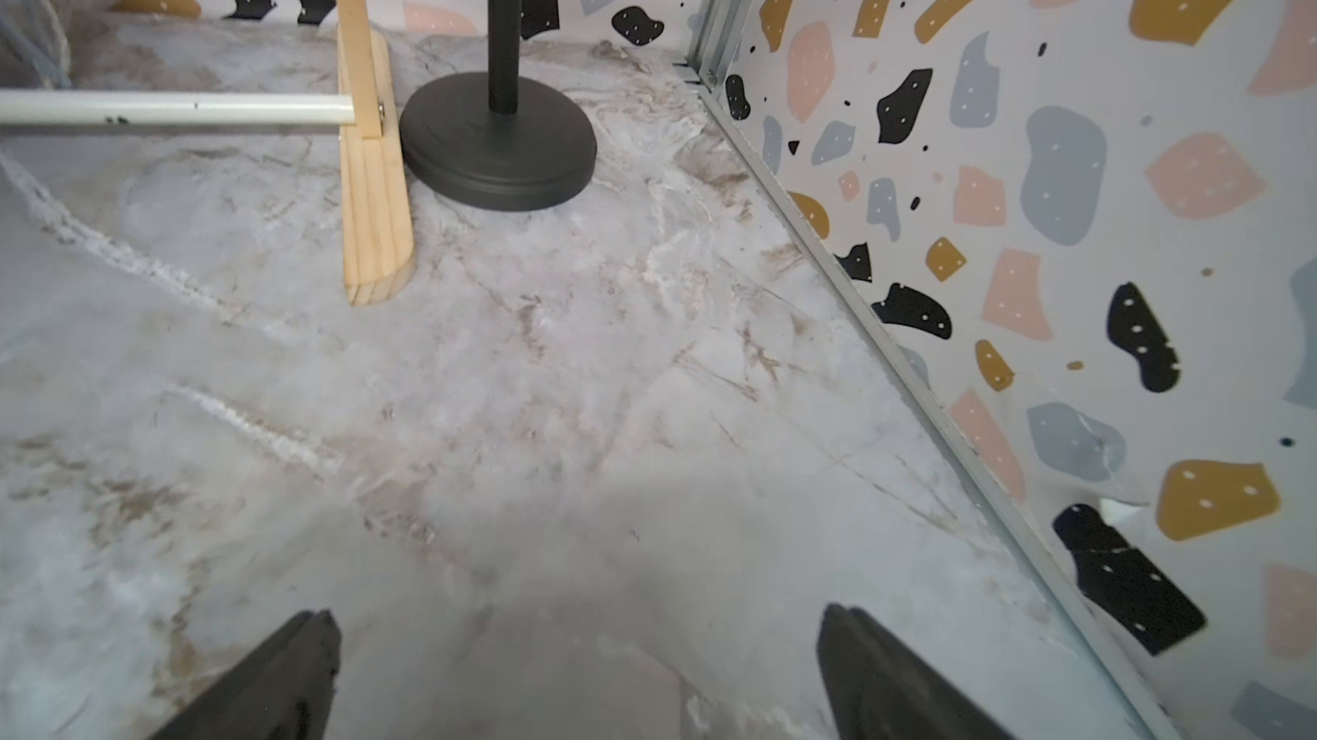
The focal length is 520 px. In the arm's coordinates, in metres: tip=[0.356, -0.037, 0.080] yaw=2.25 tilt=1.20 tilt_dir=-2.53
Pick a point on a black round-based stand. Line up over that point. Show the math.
Black round-based stand: pixel (499, 153)
Going straight down, the gripper lands at: (547, 706)
Error right in the image ≈ -0.039 m
Error up in the image ≈ 0.216 m
Image right, in the arm's axes = (cos(yaw), sin(yaw)) = (cos(2.25), sin(2.25)) = (-0.628, 0.778)
Image up, in the arm's axes = (-sin(yaw), cos(yaw)) = (-0.778, -0.628)
Move = error right × image right + error up × image up = -0.039 × (-0.628, 0.778) + 0.216 × (-0.778, -0.628) = (-0.144, -0.166) m
New position = tip + move = (0.356, -0.037) + (-0.144, -0.166) = (0.212, -0.203) m
Length of the move = √((-0.144)² + (-0.166)²) = 0.220 m
Already lined up (within 0.02 m)? 0.220 ≥ 0.02, so no
